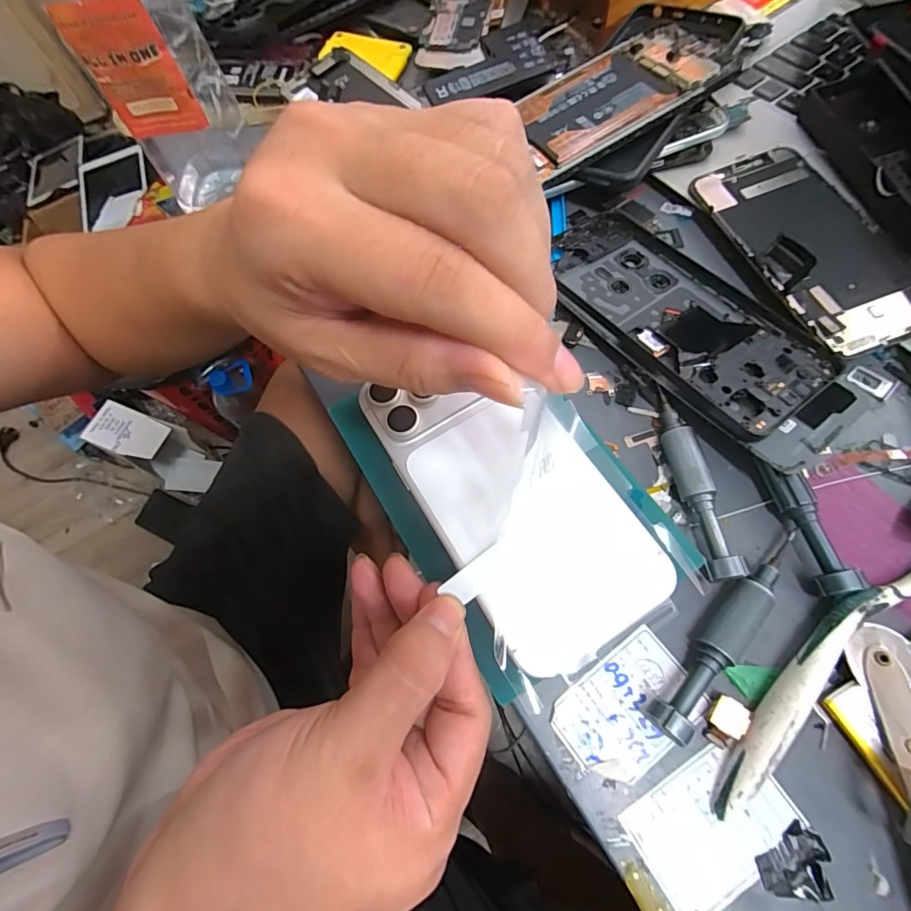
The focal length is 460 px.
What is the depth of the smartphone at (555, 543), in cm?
20.8
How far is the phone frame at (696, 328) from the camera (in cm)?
25.6
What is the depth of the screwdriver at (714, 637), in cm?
19.4
